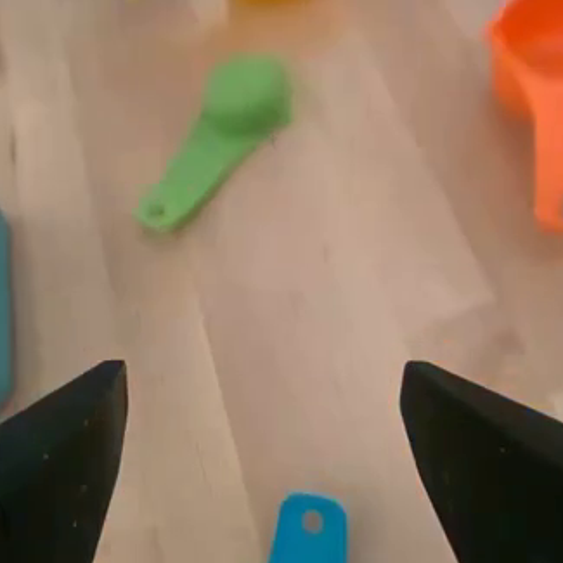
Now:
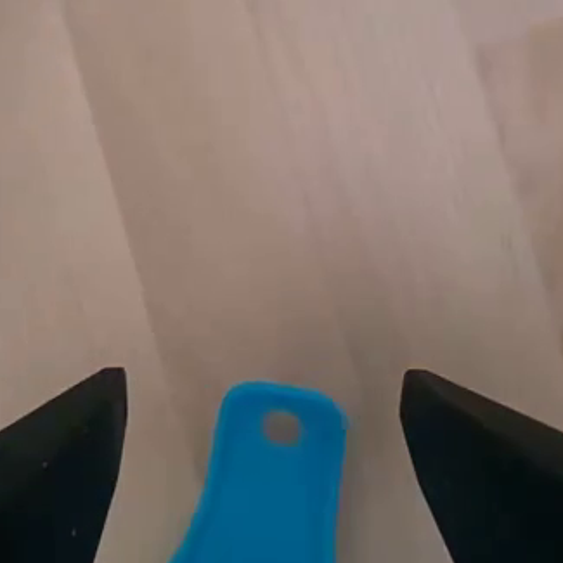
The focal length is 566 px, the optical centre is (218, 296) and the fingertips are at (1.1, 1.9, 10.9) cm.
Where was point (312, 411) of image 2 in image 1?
[329, 510]
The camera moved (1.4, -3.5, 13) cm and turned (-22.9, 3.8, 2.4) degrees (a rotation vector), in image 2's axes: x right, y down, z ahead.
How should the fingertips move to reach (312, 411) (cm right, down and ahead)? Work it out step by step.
Match in image 1: (329, 510)
Lens distortion: small
Corrected for the turn = (329, 510) rotated by (22.9, -3.8, -2.4) degrees = (288, 270)
Shift in y = 270 - 411 = -141 px
Pixels from centre = 270 - 296 = -26 px
Depth = (focal length * move down - pixels from centre * move ahead) / shift = (566 * (-3.5) - (-26) * 13) / (-141) = (-1981 - (-338)) / (-141) = -1643 / (-141) = 11.7 cm
Right of the camera = (x - centre x) * depth / focal length = (312 - 218) * 11.7 / 566 = 1.9 cm
Down from the camera = (y - centre y) * depth / focal length = (411 - 296) * 11.7 / 566 = 2.4 cm
Offset = (right, down, depth) - fingertips = (1.9, 2.4, 11.7) - (1.1, 1.9, 10.9) = (0.8, 0.5, 0.8) cm
Would the fingertips close on that exact spot? yes
